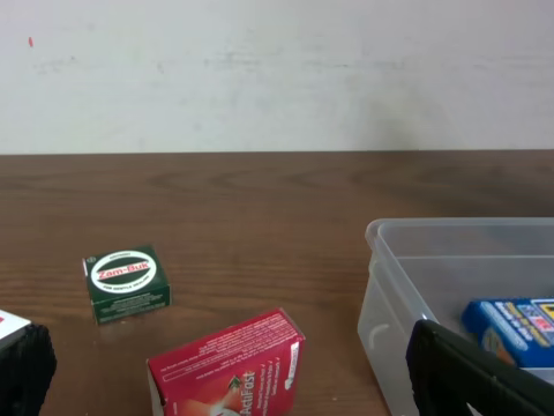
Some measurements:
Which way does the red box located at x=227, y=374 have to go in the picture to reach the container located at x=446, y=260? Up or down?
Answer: up
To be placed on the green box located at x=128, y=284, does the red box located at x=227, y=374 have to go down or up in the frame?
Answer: up
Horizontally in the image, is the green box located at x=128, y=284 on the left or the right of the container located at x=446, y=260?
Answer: left
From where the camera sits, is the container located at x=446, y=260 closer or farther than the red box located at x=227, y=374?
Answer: farther
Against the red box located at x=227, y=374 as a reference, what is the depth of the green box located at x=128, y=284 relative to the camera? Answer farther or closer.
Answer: farther
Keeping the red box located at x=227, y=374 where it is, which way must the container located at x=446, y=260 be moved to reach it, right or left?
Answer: left
